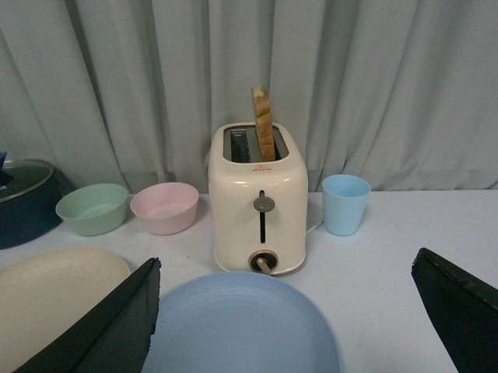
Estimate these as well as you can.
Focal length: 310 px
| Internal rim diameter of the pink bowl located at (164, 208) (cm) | 10.6 |
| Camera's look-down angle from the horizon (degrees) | 30 |
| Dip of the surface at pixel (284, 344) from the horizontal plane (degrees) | 3 |
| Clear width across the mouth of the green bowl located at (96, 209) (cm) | 10.3 |
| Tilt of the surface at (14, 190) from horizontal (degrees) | 3 |
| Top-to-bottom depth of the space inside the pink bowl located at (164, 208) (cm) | 4.2 |
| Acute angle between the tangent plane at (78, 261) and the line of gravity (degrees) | 54 |
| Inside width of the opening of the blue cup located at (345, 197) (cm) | 6.7 |
